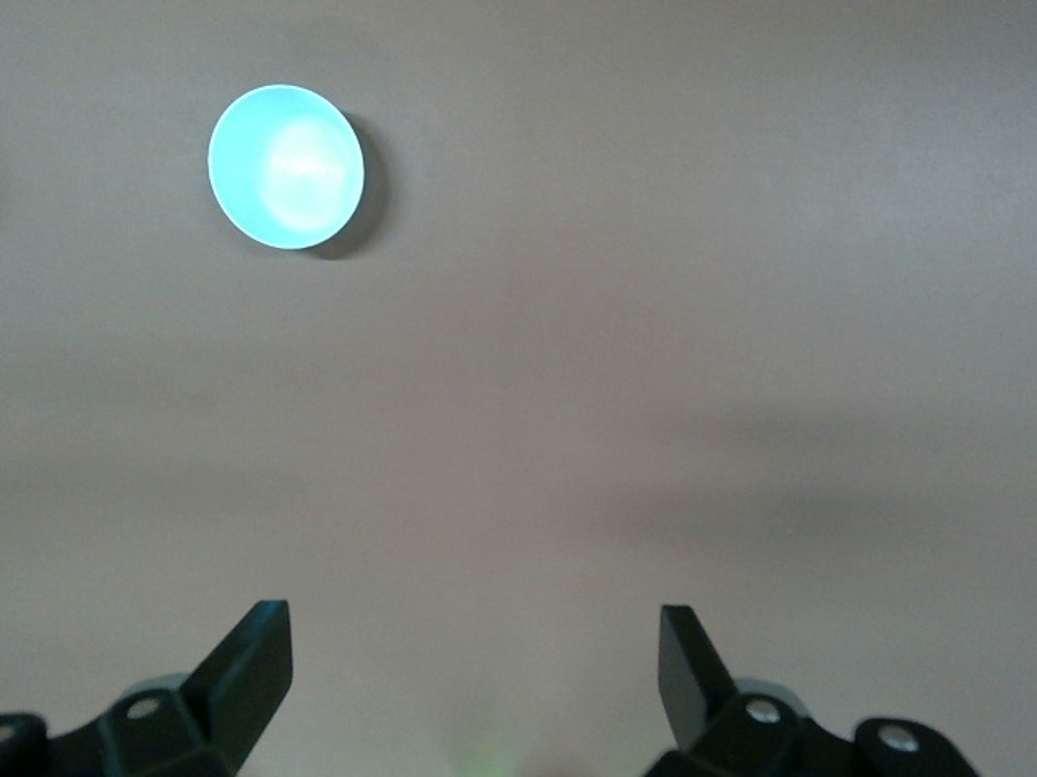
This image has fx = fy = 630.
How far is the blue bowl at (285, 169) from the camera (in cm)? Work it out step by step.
Physical span ≈ 12.3 cm
Edges: (231, 221), (341, 111)
Apparent span = √((341 − 231)² + (221 − 111)²) = 156 px
Distance = focal length × physical span ÷ apparent span = 630 × 12.3 ÷ 156 = 49.7 cm
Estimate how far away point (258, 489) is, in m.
0.579
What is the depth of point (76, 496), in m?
0.585
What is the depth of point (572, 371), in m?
0.549
